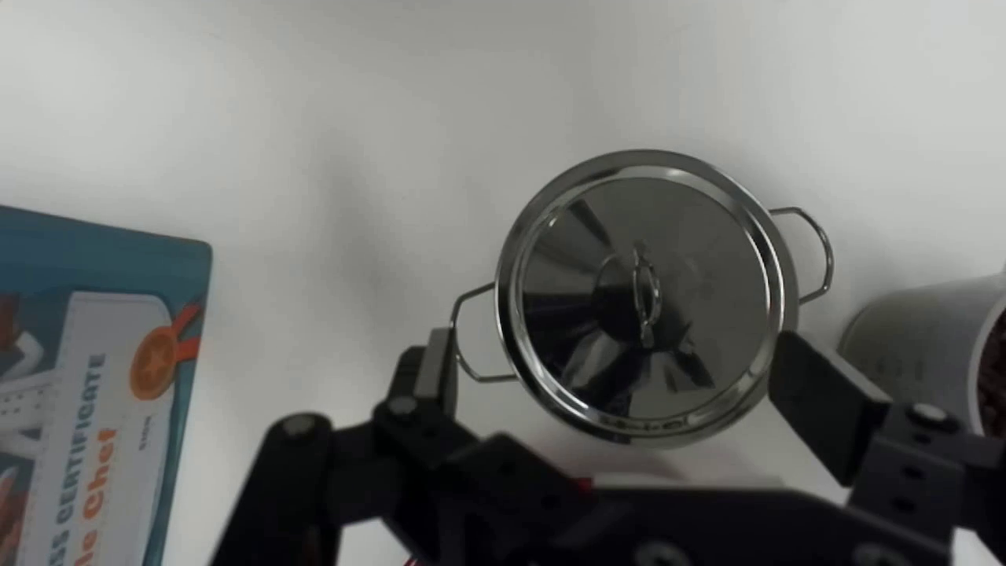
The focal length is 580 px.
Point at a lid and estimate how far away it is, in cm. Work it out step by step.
Position in the image: (692, 263)
Edge pixels: (583, 432), (704, 162)
Size in the image = sqrt((704 - 583)^2 + (432 - 162)^2) = 296 px
Physical size ≈ 9.7 cm
Distance from the camera = focal length * physical size / size in the image = 580 * 9.7 / 296 = 19.0 cm
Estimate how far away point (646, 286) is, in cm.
19.3
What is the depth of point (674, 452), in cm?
25.6
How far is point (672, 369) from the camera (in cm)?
19.1
